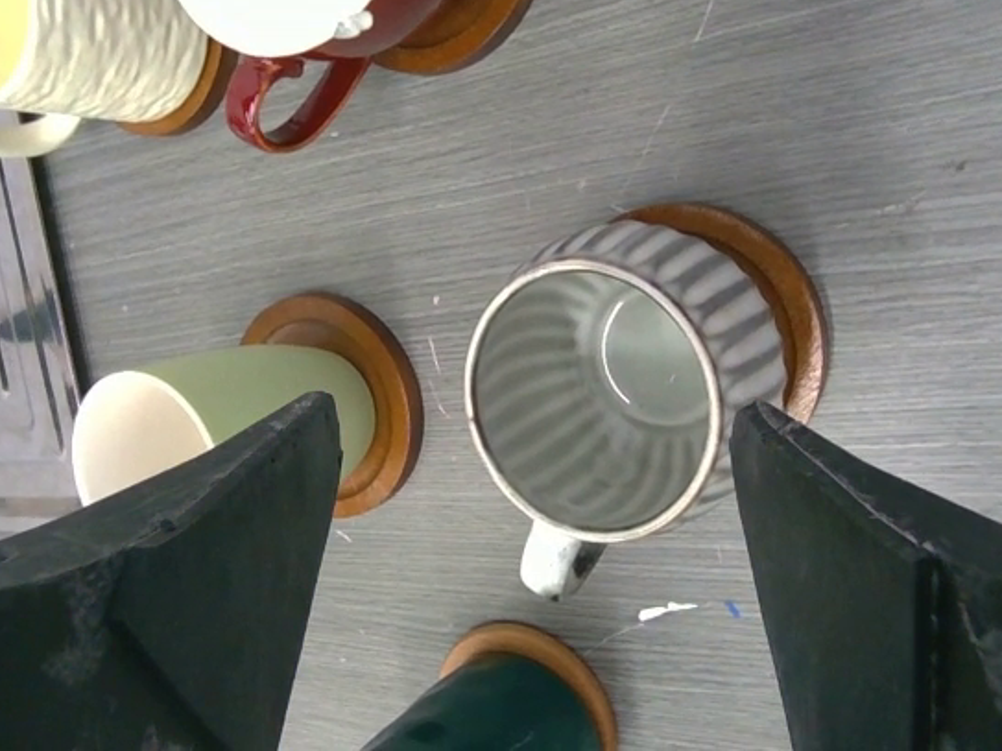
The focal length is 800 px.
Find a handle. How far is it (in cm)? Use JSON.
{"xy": [257, 76], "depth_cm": 28.0}
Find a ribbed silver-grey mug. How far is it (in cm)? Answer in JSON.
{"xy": [626, 340], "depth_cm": 31.8}
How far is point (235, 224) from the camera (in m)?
0.40
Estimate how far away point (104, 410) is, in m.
0.30
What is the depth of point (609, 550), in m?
0.34
